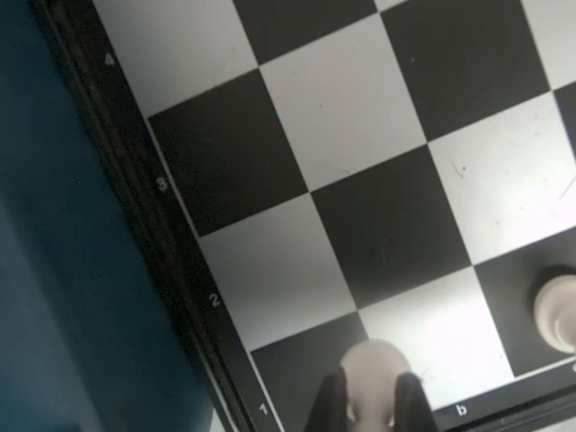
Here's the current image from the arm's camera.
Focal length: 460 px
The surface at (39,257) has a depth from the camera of 4.1 inches.
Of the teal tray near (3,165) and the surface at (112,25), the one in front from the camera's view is the teal tray near (3,165).
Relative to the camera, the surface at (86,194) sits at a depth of 5.3 inches.
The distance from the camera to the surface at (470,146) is 4.7 inches.
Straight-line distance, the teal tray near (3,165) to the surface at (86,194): 1.2 inches.
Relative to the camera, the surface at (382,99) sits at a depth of 4.8 inches.
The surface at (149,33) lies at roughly 5.2 inches from the camera.
